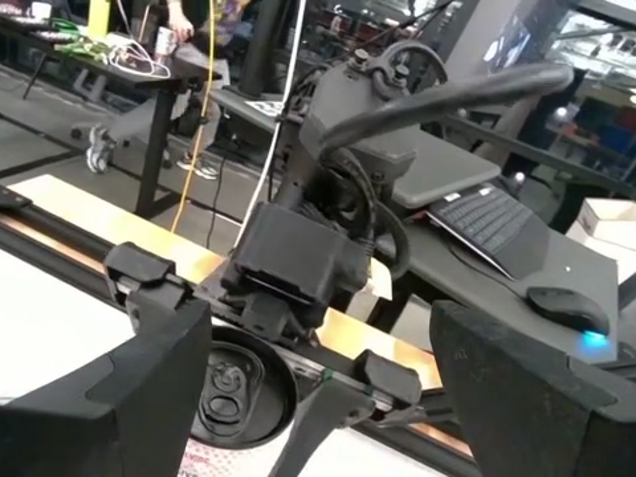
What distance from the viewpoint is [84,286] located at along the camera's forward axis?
433 millimetres

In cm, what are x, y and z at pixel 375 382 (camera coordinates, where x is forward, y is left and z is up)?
(21.9, -2.8, -7.2)

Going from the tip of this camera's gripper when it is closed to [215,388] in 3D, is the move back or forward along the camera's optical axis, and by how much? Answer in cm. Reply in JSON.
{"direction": "forward", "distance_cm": 4.3}

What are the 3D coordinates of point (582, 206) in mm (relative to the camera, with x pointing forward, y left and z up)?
(2985, -1738, 214)

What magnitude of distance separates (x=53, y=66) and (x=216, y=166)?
5.197 feet

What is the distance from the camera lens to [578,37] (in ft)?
10.137

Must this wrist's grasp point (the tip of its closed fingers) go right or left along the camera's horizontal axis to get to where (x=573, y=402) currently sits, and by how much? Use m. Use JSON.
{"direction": "right", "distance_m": 0.036}

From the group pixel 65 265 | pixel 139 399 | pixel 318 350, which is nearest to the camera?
pixel 139 399

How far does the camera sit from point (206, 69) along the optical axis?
2083mm

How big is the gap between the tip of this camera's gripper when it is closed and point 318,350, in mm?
135

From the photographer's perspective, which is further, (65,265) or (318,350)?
(65,265)

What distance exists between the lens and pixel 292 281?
0.186 metres

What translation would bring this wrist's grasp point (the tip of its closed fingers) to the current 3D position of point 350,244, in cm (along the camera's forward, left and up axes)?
(8.6, -1.4, 1.7)

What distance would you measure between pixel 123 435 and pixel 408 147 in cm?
19.9

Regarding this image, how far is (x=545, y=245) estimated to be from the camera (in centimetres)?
89.8

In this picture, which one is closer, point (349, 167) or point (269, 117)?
point (349, 167)

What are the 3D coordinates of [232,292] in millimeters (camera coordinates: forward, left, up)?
(229, 47, -29)

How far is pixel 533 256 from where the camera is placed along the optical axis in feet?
2.661

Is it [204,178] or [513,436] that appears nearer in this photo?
[513,436]

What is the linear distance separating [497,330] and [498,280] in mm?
646

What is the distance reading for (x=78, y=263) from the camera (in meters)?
0.450

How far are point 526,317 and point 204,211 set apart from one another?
81.58 inches

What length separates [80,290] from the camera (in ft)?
1.413

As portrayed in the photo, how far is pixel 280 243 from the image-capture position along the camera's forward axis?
0.189 m

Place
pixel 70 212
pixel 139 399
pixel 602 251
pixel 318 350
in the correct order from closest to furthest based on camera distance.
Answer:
pixel 139 399, pixel 318 350, pixel 70 212, pixel 602 251

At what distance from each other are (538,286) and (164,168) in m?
2.375

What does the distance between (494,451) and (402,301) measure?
0.614 metres
